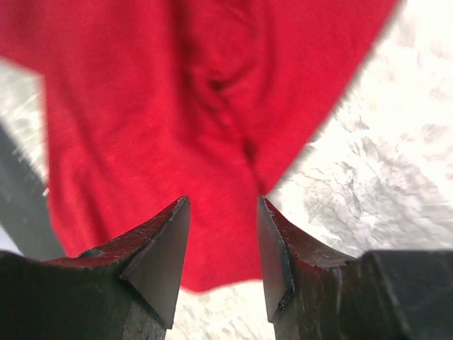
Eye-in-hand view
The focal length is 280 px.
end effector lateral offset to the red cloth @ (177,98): left 0.041 m
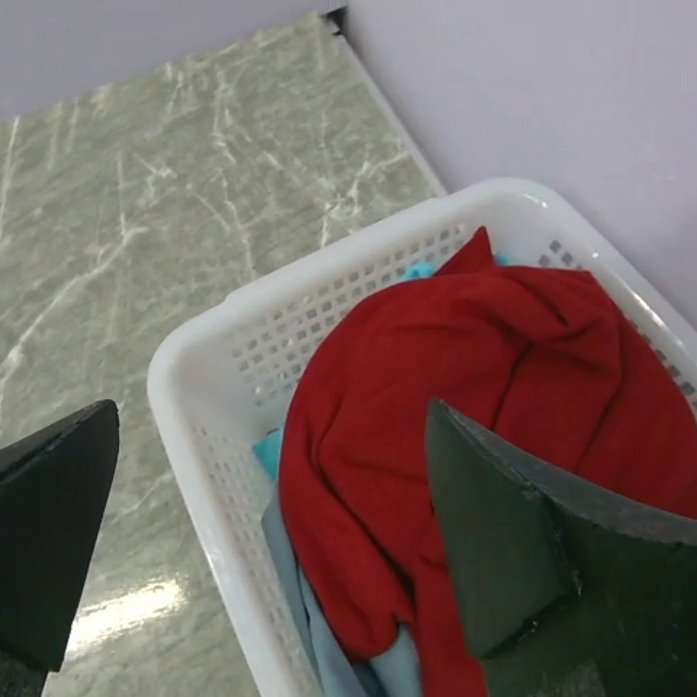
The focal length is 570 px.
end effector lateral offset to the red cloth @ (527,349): right 0.127 m
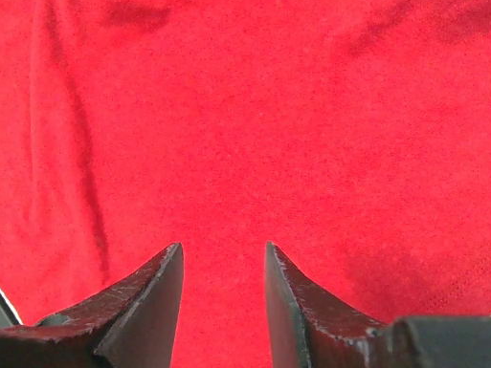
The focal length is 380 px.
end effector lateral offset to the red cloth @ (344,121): right 0.077 m
